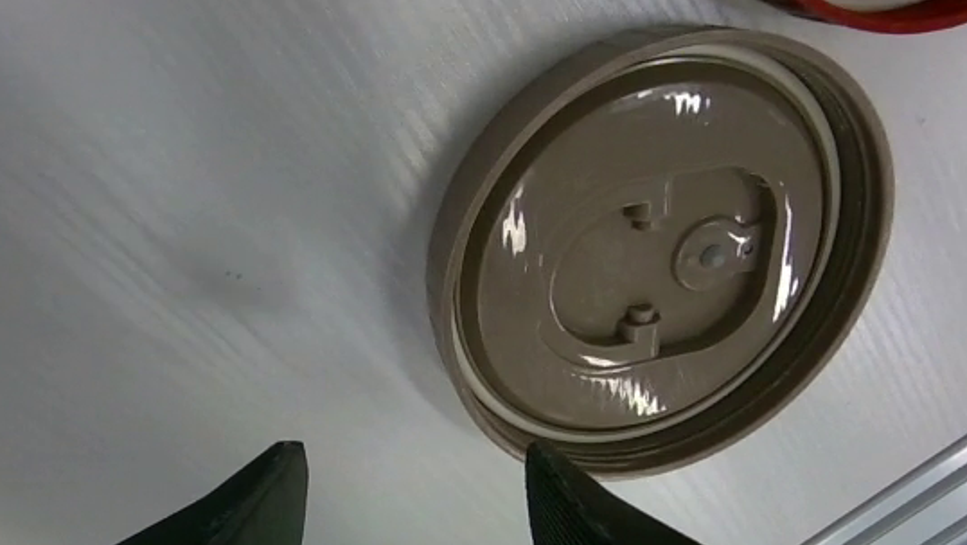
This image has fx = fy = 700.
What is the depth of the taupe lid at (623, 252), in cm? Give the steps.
True size ~ 11.4 cm
Endpoints: (432, 260), (883, 242)
Size in pixels = sqrt((883 - 432)**2 + (260 - 242)**2) = 451 px
Depth = focal length * true size / size in pixels = 700 * 11.4 / 451 = 17.7 cm
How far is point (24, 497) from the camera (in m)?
0.181
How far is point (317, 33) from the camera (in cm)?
14.0
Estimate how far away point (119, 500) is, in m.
0.188
